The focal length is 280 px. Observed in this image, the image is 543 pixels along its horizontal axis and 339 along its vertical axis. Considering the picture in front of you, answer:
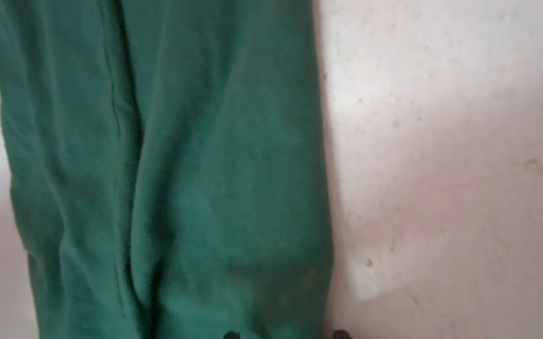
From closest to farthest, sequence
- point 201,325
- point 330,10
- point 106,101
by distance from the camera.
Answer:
point 330,10, point 201,325, point 106,101

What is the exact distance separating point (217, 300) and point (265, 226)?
1.43 inches

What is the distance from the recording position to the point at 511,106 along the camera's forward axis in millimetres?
71

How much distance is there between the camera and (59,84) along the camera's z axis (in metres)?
0.15

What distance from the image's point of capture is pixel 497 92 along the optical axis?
7.2 centimetres

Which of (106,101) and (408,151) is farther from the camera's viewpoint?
(106,101)

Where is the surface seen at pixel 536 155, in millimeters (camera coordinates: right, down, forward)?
(69, -3, 68)

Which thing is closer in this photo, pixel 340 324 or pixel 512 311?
pixel 512 311

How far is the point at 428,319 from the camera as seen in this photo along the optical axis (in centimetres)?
8.1

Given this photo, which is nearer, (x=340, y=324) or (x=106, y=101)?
(x=340, y=324)

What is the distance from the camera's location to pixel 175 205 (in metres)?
0.12

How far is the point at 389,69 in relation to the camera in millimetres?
85

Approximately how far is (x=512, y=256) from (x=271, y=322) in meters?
0.08

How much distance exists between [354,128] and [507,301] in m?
0.06

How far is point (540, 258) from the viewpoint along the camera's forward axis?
6.8 centimetres

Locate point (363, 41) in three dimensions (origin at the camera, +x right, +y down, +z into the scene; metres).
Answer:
(0.029, -0.038, 0.088)

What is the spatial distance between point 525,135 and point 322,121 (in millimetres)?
56

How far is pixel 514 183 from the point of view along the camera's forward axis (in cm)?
7.1

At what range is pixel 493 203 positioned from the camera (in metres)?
0.07

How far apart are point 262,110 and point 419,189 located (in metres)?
0.06

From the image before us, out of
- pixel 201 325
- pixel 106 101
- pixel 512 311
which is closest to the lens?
pixel 512 311

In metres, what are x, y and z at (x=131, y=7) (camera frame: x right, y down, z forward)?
(-0.061, -0.066, 0.130)

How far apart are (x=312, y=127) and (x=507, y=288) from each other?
71mm
